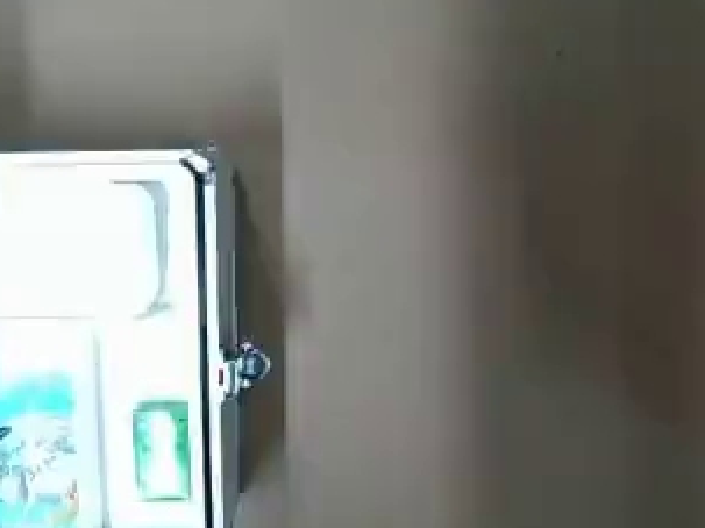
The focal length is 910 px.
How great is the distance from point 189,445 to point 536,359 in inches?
9.74

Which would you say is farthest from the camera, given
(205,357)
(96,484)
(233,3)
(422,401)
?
(422,401)

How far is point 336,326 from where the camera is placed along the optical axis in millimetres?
621

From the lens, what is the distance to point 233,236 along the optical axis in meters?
0.584

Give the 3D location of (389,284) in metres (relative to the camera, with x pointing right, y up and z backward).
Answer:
(0.024, -0.014, -0.618)

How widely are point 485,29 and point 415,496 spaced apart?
0.323 meters

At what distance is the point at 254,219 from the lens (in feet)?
1.996

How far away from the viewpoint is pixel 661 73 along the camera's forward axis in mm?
604

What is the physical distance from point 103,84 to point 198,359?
211 mm

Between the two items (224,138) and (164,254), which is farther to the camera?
(224,138)

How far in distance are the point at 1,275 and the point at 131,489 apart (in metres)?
0.149

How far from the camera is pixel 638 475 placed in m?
0.643

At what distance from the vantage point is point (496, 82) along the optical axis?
0.601m

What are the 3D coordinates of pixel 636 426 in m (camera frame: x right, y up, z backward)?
(0.195, -0.113, -0.638)

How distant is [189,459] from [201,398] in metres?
0.047

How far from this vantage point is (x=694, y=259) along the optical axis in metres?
0.622

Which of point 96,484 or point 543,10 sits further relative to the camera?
point 543,10

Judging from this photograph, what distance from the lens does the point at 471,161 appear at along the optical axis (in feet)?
1.994

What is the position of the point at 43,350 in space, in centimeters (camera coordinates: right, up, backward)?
(-18.4, -5.1, -52.4)

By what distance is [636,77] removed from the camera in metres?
0.604

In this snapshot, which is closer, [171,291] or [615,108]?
[171,291]

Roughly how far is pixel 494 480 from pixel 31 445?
0.315 m

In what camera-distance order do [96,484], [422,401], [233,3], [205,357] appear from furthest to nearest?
[422,401]
[233,3]
[96,484]
[205,357]
